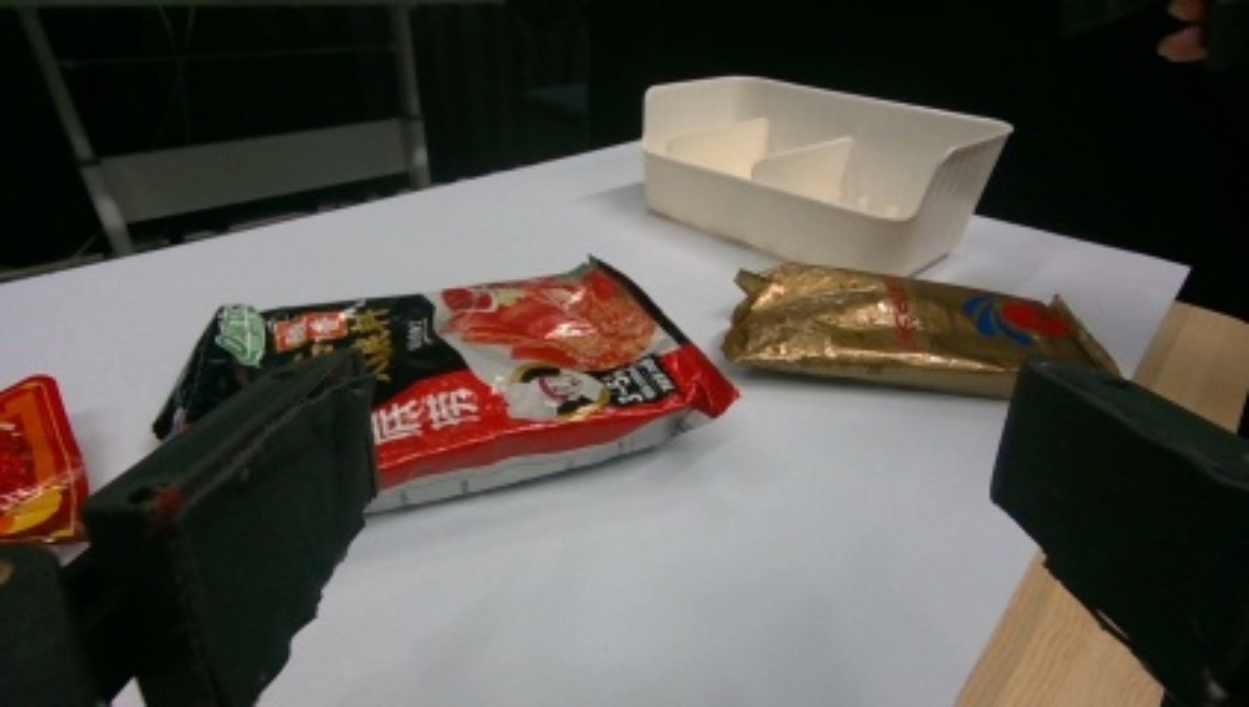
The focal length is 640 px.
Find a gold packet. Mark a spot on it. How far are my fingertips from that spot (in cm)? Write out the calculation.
Where the fingertips would meet: at (679, 396), depth ≈ 11.4 cm
Gold packet: at (914, 325), depth ≈ 31.9 cm
Forward = object depth - fingertip depth = 31.9 - 11.4 = 20.5 cm
Right of the fingertips ≈ 13.5 cm
Down from the fingertips ≈ -2.2 cm
Total distance = √(forward² + right² + down²) = √(20.5² + 13.5² + (-2.2)²) = 24.6 cm
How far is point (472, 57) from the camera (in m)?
2.358
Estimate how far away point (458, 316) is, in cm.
29.8
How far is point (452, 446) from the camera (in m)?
0.227
